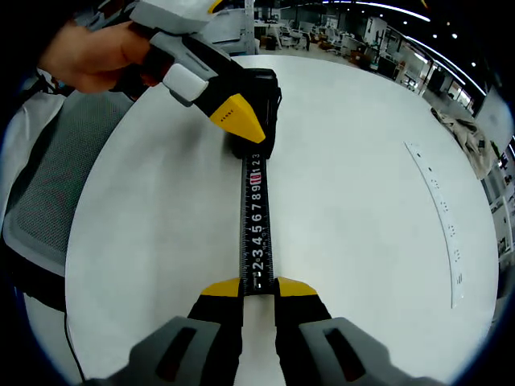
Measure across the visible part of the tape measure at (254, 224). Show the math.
Physical span ≈ 2.3 cm
Endpoints: (241, 224), (269, 224)
Span in pixels = 269 - 241 = 28 px
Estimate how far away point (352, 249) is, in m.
0.136
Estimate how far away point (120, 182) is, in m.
0.174
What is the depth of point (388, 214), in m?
0.152
